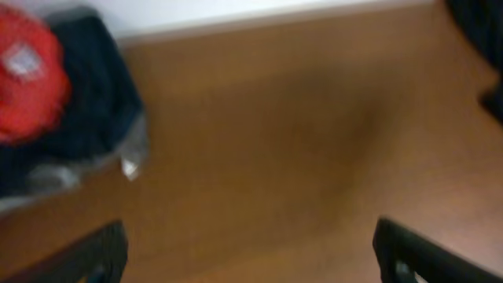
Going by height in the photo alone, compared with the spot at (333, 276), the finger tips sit higher.
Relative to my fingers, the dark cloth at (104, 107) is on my left.
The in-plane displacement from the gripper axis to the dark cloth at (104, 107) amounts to 0.198 m to the left and 0.035 m down.
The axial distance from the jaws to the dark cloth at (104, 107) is 0.254 m.
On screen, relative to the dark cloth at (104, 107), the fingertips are lower.
